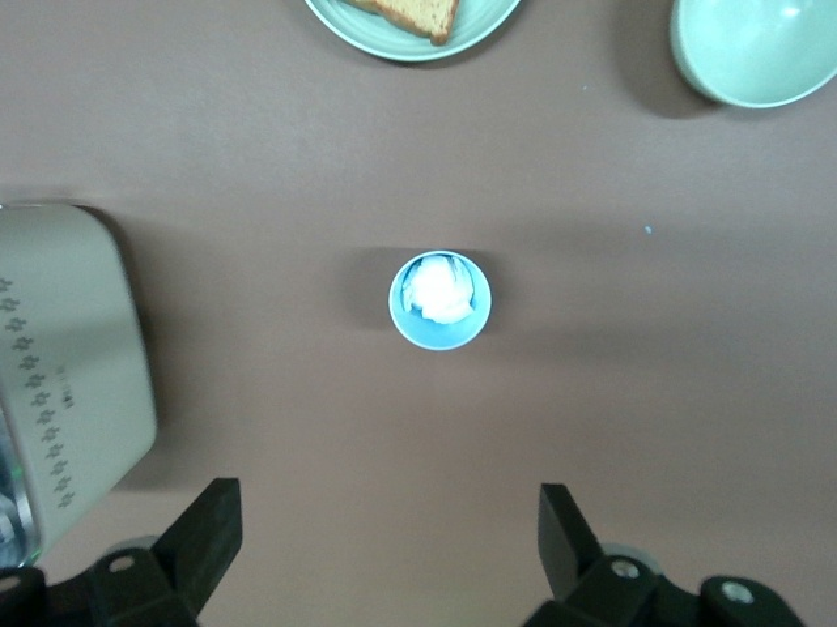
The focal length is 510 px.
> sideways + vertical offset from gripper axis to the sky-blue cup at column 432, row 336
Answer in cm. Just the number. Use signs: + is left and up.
(-1.8, 2.7)
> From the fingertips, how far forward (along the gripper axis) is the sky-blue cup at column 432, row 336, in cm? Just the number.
25.0
